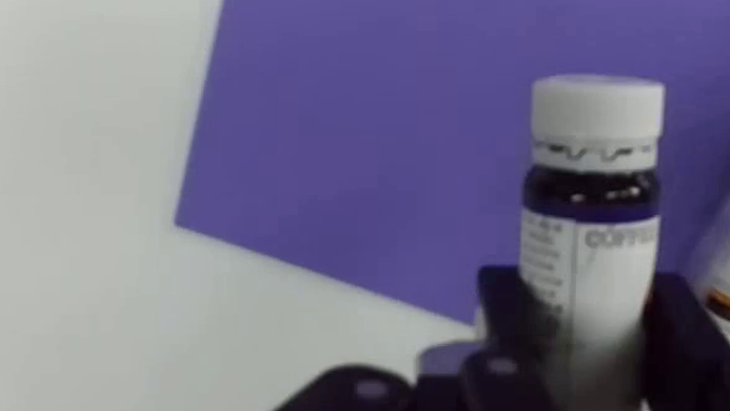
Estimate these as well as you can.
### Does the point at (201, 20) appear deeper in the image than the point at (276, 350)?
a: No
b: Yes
a

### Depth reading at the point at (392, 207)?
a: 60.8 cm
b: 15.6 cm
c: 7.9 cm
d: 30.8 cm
d

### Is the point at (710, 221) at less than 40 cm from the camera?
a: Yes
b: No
a

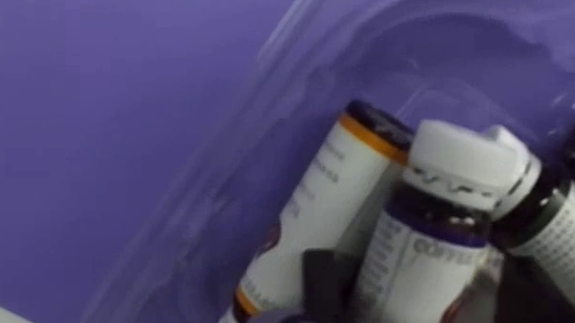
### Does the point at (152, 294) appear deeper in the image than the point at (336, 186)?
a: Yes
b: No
a

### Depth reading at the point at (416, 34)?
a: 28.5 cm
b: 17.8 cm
b

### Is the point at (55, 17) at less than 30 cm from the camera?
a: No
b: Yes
b

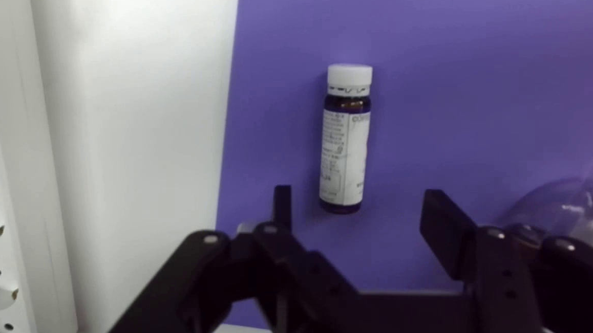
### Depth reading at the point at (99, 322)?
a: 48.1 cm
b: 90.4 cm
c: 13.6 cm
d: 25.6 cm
d

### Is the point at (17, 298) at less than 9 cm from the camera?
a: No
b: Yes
a

